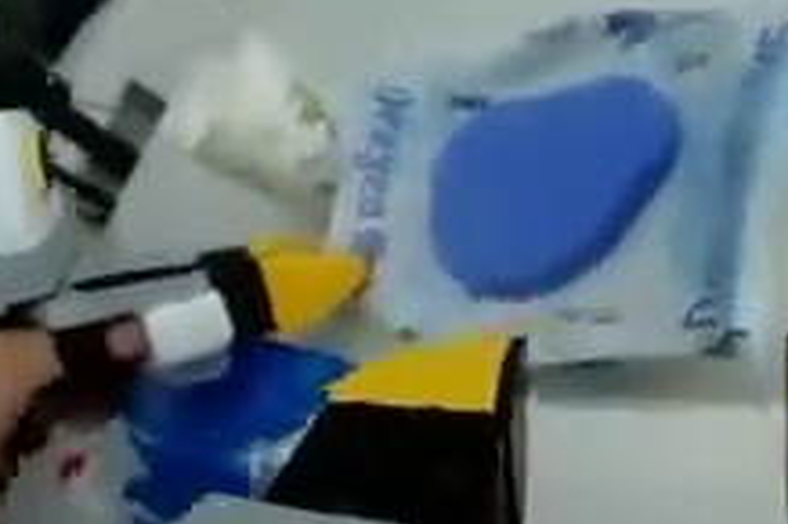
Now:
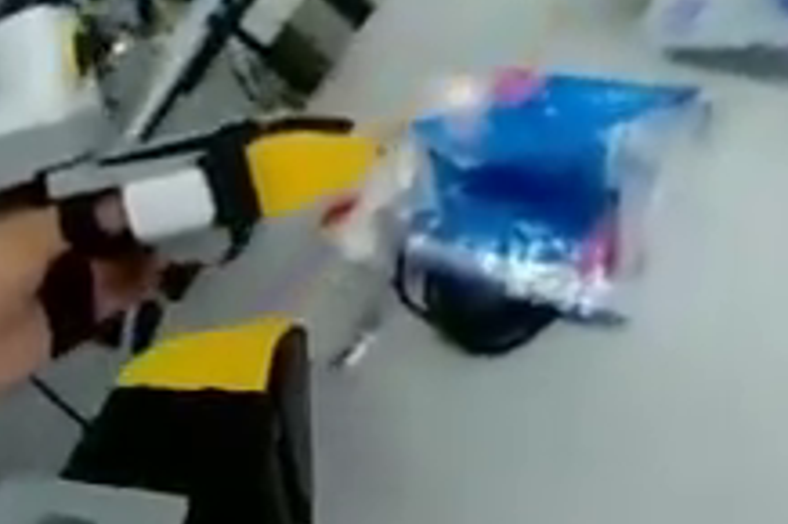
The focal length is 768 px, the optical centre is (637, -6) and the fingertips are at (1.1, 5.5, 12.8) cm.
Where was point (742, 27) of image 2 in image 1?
[405, 288]
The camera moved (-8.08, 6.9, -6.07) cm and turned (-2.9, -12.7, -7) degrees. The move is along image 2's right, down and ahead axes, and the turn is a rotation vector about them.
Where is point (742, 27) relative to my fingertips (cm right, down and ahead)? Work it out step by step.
Match in image 1: (405, 288)
Lens distortion: too large to triangulate
Estimated depth ≈ 32.7 cm
Right of the camera = (x - centre x) · depth / focal length = (742 - 637) · 32.7 / 768 = 4.5 cm
Down from the camera = (y - centre y) · depth / focal length = (27 - (-6)) · 32.7 / 768 = 1.4 cm
From the fingertips = (right, down, depth) - fingertips = (4.5, 1.4, 32.7) - (1.1, 5.5, 12.8) = (3.4, -4.1, 19.9) cm
Between the fingers? no
